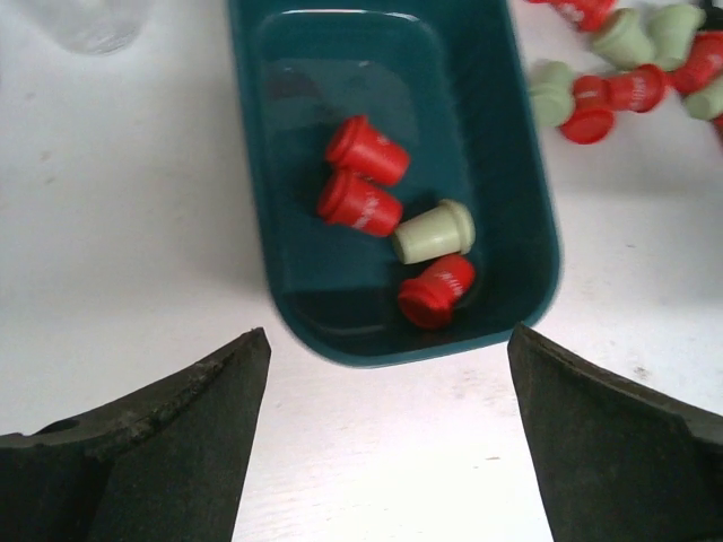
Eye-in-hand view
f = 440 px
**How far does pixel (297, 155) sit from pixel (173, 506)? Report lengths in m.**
About 0.226 m

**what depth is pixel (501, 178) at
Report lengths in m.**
About 0.282 m

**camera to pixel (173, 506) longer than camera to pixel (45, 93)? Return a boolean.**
False

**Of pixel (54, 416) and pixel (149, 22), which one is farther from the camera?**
Pixel (149, 22)

